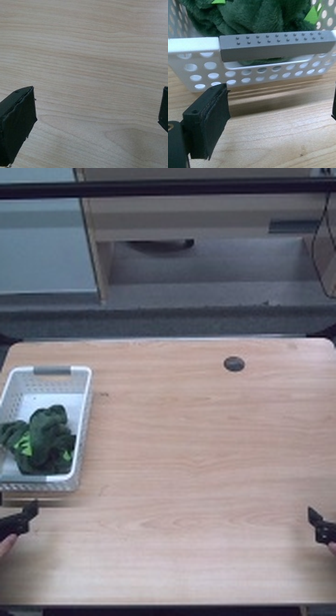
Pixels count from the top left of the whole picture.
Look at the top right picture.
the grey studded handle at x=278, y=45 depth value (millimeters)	98
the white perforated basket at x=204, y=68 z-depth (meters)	0.116
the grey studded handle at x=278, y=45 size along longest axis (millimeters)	79
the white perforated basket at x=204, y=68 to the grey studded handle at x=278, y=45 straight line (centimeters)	6.0
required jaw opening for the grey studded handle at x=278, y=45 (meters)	0.016
